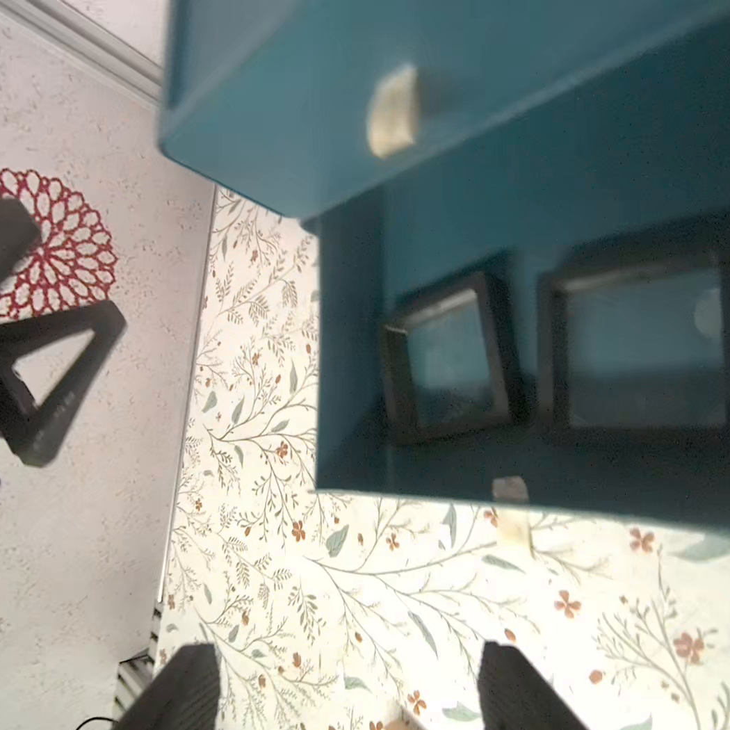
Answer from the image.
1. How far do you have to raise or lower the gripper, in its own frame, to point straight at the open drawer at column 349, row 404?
Down 2.4 centimeters.
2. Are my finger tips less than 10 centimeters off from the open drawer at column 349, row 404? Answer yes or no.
No.
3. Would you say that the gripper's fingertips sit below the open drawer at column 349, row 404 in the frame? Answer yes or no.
Yes.
